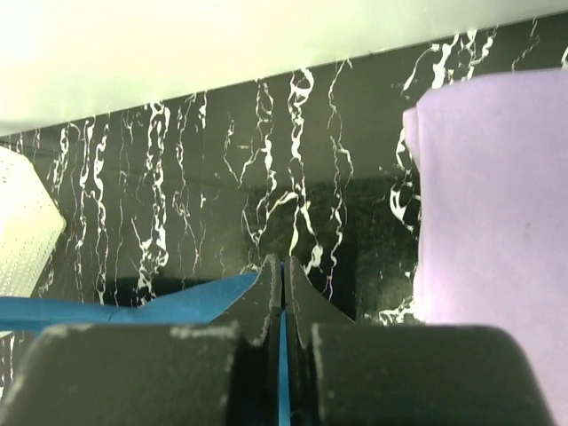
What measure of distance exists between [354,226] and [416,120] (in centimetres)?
10.7

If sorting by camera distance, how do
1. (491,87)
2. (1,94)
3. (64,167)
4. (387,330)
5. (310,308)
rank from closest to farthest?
1. (387,330)
2. (310,308)
3. (491,87)
4. (1,94)
5. (64,167)

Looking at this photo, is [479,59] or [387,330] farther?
[479,59]

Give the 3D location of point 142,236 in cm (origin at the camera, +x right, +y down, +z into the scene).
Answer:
(-19.6, 2.7, 46.7)

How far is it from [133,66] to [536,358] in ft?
1.384

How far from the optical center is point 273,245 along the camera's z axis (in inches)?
14.14

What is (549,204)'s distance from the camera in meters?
0.210

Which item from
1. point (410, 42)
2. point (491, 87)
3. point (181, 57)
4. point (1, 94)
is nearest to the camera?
point (491, 87)

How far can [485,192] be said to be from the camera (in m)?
0.228

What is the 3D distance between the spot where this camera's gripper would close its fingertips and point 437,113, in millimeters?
164

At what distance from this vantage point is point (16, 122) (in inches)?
23.20

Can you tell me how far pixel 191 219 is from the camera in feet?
1.380

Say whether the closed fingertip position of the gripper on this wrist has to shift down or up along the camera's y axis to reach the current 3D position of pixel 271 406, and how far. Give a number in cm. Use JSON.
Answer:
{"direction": "down", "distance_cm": 1.8}

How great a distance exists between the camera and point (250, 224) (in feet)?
1.230

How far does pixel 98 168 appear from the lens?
52.4 cm

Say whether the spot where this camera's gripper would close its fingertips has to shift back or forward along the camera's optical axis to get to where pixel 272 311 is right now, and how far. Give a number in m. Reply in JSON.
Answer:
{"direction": "back", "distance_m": 0.062}

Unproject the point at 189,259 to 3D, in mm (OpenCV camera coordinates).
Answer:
(-119, 52, 421)

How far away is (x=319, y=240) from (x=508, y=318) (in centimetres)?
16.3

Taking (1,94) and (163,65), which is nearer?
(163,65)

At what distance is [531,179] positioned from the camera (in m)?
0.214

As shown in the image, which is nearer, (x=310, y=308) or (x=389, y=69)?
(x=310, y=308)

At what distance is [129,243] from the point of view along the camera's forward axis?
0.482 m

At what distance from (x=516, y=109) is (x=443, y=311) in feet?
0.468

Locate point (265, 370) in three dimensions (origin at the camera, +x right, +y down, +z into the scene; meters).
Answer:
(-0.003, 0.022, 0.049)

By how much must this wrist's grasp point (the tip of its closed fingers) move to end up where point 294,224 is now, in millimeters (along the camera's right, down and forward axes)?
(8, -11, 198)

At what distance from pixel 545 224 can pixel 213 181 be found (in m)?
0.315

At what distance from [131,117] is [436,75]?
39.8cm
